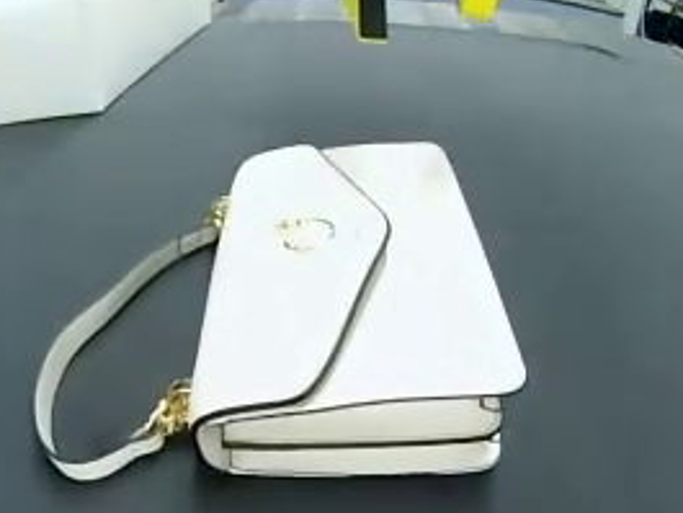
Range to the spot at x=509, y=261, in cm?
36.2 cm.
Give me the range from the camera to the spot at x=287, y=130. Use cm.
51.2 cm.
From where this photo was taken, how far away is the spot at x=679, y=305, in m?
0.334 m.
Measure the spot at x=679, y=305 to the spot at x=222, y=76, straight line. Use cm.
55.5 cm.
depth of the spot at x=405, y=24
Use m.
0.856 m.
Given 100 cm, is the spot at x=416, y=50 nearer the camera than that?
Yes.
